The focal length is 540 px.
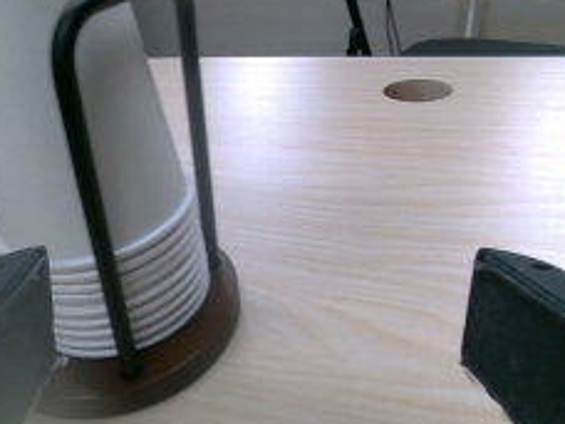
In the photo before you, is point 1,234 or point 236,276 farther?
point 236,276

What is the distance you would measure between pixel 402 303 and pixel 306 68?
0.32m

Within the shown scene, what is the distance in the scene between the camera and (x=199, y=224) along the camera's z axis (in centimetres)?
20.9

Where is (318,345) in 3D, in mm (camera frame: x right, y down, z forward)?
(13, 51, 204)

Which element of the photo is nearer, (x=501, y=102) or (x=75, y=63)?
(x=75, y=63)

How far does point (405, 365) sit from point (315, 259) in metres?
0.07

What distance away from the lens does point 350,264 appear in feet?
0.81

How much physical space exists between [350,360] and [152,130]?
107mm

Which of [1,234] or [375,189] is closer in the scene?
[1,234]

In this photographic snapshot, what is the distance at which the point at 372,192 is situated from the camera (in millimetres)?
298

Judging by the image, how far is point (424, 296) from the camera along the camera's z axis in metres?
0.23

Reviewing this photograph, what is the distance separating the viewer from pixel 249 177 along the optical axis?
1.057 ft

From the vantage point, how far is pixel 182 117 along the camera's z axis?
411 millimetres

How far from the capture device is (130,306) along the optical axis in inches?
6.97

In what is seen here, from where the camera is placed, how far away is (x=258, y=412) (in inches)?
7.01

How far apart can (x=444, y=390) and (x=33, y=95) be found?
0.16 m

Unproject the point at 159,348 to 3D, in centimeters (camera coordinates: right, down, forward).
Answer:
(-4.4, 4.9, 18.8)
